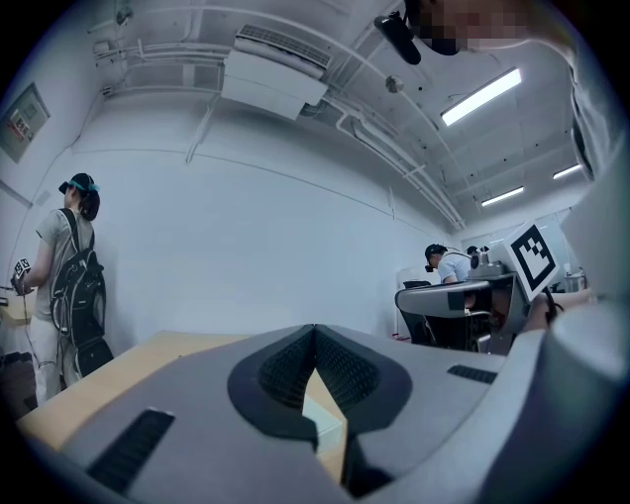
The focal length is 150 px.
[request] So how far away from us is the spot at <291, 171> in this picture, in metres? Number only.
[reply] 1.46
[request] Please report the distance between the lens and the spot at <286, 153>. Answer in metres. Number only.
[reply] 1.50
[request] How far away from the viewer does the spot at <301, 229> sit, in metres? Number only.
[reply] 1.37
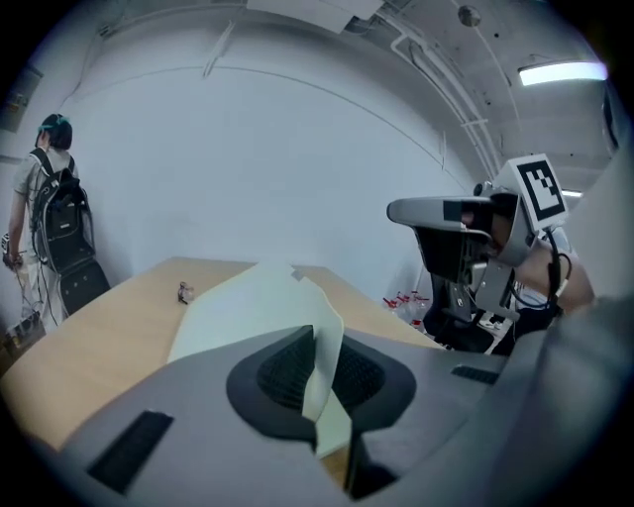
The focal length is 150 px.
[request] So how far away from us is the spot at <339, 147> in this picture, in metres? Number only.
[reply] 1.00
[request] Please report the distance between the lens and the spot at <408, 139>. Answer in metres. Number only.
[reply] 1.23
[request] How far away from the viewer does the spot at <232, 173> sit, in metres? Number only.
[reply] 0.79
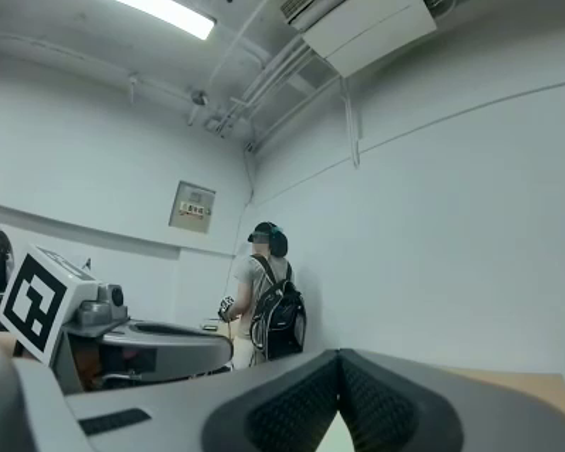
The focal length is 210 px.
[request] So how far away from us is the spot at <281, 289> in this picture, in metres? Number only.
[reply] 1.21
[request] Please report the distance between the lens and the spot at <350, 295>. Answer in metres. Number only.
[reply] 1.34
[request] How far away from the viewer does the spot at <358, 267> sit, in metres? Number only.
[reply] 1.34
